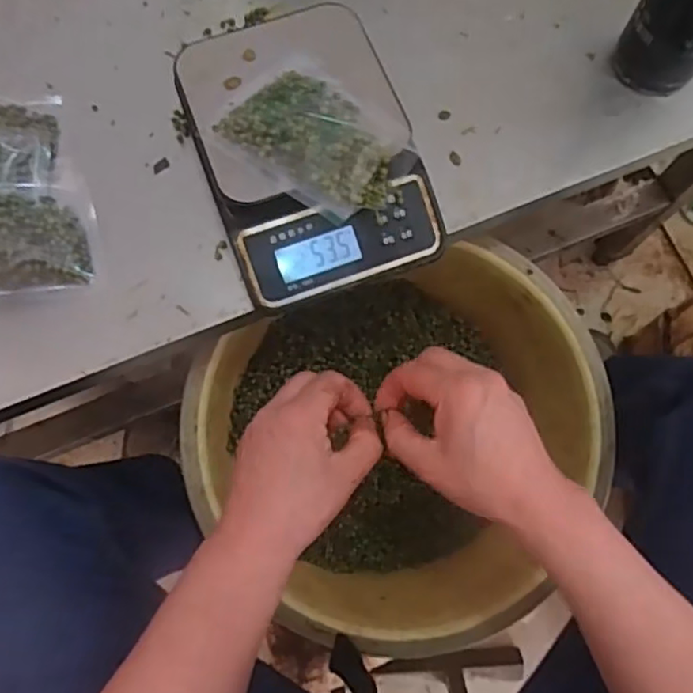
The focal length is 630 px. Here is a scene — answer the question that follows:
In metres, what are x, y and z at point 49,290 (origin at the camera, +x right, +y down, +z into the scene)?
(-0.218, -0.041, 0.464)

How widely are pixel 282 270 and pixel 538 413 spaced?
32.5 cm

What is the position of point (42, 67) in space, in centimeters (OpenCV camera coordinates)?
(-25.8, -23.7, 53.7)

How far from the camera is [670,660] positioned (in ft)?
1.06

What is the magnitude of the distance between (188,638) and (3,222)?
313mm

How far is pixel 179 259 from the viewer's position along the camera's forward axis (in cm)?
48.0

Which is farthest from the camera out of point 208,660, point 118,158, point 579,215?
point 579,215

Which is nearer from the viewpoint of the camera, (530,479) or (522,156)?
(530,479)

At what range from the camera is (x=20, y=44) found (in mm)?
540

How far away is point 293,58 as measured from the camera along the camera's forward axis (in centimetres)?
47.8

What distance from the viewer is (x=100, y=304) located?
46.8cm

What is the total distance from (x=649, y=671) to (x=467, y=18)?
0.51m

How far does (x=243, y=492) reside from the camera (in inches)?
14.79

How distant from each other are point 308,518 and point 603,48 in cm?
46.6

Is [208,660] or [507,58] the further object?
[507,58]

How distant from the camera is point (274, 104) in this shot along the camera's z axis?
43.8cm

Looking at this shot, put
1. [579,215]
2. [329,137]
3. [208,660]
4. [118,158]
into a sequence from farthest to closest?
[579,215]
[118,158]
[329,137]
[208,660]

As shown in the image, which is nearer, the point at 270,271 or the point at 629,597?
the point at 629,597

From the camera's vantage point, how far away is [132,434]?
86.9 cm

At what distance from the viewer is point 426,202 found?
0.47m

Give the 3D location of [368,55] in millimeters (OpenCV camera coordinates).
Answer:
(17, -222, 484)

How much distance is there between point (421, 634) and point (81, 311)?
0.38m

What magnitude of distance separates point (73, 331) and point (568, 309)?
41.6cm
